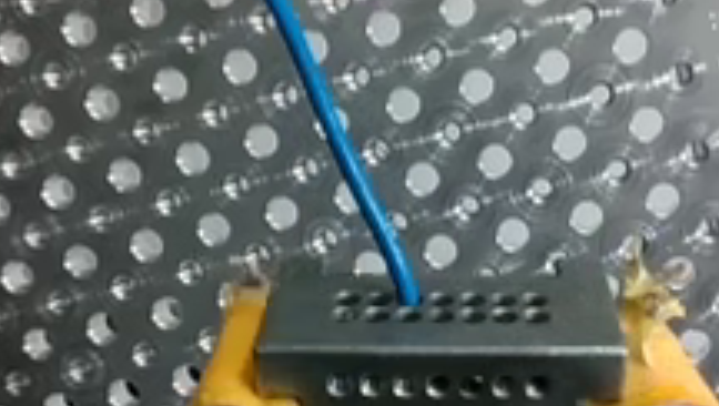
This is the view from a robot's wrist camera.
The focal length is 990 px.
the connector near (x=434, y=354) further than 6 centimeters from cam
Yep.

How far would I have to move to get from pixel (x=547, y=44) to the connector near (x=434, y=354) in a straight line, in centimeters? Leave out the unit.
15.7

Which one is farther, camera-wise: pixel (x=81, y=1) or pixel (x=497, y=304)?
pixel (x=81, y=1)

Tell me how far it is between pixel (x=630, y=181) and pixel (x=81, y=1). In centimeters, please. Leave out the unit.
15.4

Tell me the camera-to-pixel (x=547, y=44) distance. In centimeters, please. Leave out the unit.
25.6

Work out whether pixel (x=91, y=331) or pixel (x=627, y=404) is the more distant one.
pixel (x=91, y=331)

